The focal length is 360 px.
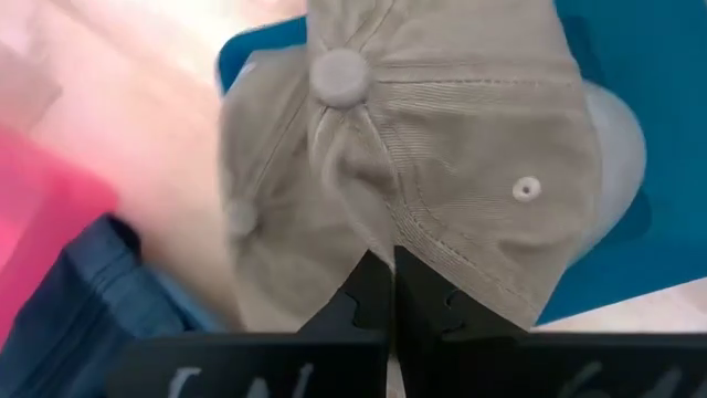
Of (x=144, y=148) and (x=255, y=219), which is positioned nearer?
(x=255, y=219)

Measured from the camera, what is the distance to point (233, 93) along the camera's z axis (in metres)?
0.173

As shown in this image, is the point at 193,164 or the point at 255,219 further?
the point at 193,164

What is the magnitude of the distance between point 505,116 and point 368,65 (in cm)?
4.5

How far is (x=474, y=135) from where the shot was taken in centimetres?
11.1

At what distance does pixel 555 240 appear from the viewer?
0.389ft

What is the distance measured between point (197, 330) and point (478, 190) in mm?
173

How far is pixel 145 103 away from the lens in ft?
0.832

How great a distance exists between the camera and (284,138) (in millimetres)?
176

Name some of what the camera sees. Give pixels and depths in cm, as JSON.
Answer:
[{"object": "blue bin", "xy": [640, 66], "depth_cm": 22.2}, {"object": "hat", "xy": [443, 155], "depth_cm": 11.2}]

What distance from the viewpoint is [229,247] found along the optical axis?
0.522 ft

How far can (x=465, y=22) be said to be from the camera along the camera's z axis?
10.9 cm

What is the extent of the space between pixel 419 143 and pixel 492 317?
0.060m

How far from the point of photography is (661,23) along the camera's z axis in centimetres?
20.3

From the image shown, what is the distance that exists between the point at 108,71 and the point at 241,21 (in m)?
0.102

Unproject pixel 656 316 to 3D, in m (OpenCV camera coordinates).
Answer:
(0.203, 0.077, 0.239)

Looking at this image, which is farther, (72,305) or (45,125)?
(45,125)

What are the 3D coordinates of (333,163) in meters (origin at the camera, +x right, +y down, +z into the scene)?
(-0.007, -0.011, 0.100)
